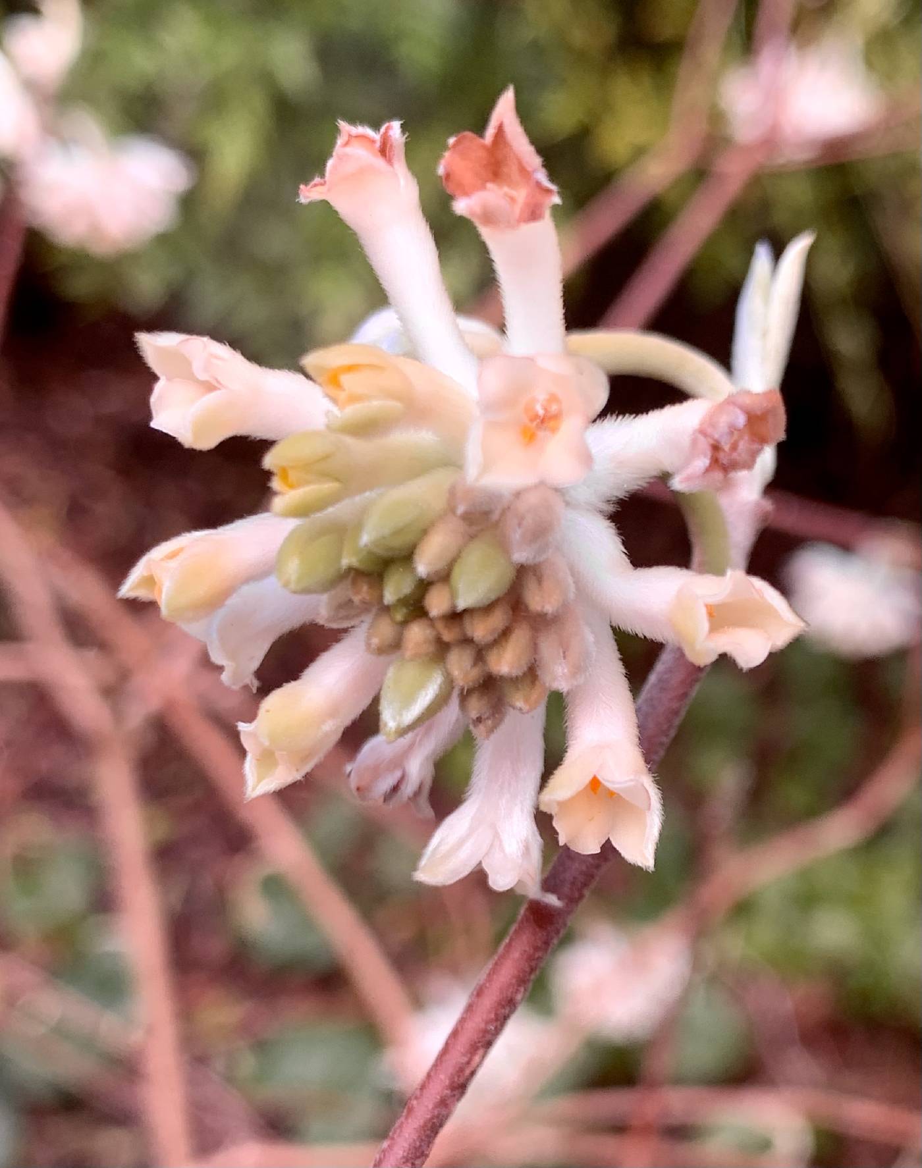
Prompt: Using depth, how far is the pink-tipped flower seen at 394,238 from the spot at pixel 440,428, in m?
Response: 0.013 m

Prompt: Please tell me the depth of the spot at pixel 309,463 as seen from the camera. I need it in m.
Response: 0.090 m

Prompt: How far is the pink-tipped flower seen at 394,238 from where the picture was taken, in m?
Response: 0.098 m

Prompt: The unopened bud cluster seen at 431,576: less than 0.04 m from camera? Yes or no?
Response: No

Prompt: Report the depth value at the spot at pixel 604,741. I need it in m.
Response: 0.089 m

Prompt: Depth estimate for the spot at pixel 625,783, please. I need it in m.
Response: 0.086 m

